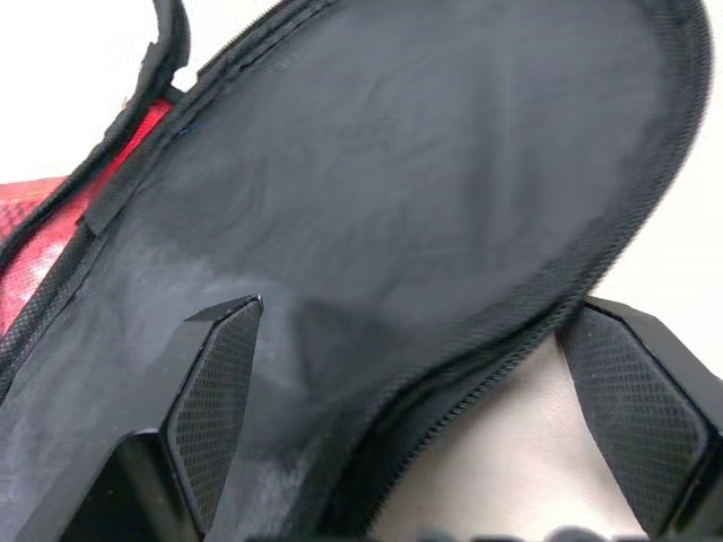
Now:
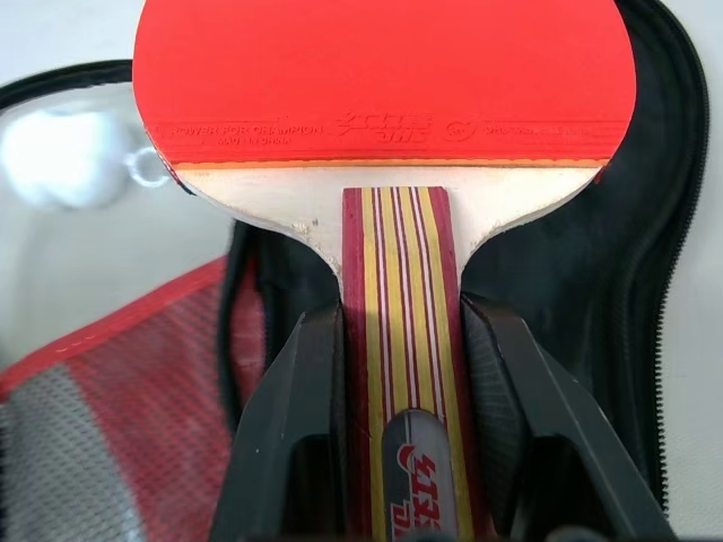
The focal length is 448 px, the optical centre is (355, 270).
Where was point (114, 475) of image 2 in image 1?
out of view
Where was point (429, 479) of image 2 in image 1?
out of view
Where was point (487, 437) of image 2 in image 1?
on the gripper
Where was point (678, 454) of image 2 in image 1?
out of view
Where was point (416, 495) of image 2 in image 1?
out of view
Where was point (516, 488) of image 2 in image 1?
on the gripper
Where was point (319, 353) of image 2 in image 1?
on the gripper
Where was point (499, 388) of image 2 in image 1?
on the gripper
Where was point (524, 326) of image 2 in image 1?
on the gripper
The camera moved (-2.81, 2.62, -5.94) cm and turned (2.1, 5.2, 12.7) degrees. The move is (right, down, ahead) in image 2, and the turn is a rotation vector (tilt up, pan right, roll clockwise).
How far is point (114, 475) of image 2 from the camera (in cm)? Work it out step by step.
In image 1: out of view, so can't triangulate
Depth ~ 17.1 cm
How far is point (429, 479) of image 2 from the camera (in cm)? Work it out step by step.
In image 1: out of view, so can't triangulate
Depth ~ 6.9 cm
